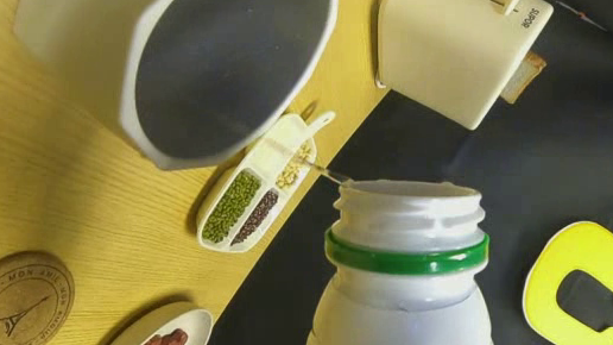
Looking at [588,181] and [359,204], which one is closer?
[359,204]

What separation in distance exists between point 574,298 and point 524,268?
6.00 inches

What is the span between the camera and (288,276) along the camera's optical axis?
728mm

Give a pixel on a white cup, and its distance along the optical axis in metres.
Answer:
(210, 38), 0.135 metres

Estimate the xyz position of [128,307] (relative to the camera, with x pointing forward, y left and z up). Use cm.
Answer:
(34.0, 18.5, -14.0)

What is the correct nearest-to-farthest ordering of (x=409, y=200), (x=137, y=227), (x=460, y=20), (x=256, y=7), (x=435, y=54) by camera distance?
(x=409, y=200) → (x=256, y=7) → (x=137, y=227) → (x=460, y=20) → (x=435, y=54)

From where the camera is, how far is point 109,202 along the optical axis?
0.819ft

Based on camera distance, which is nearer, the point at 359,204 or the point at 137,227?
the point at 359,204

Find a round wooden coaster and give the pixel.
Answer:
(16, 303)

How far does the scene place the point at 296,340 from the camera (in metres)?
0.694

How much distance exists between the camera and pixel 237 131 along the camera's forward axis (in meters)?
0.129

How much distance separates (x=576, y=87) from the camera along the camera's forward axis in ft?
2.511

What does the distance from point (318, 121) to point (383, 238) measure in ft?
1.289

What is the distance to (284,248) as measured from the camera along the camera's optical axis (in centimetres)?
74.2

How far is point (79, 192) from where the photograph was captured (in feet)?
0.703

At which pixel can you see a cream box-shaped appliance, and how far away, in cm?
(461,38), 36.0 cm

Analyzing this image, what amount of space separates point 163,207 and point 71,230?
10.4 centimetres

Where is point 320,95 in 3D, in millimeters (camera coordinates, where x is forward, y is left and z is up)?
(468, -13, 107)

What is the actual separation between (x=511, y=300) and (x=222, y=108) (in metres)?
0.753

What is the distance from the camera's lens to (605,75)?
2.514 feet
